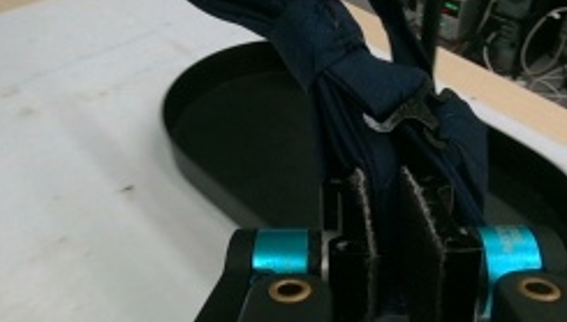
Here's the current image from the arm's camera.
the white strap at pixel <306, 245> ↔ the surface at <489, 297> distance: white strap not visible
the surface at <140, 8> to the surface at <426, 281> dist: 0.495 m
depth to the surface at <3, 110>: 0.399 m
